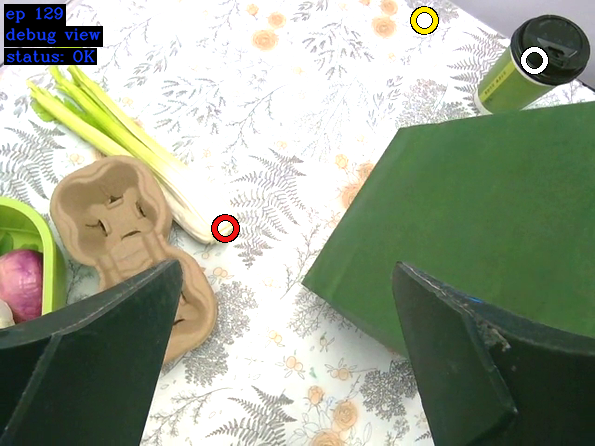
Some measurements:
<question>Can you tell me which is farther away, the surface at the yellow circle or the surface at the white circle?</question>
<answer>The surface at the yellow circle.</answer>
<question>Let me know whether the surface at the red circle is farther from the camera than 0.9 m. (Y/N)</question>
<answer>N.</answer>
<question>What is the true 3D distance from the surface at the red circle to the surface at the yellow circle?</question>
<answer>0.449 m.</answer>
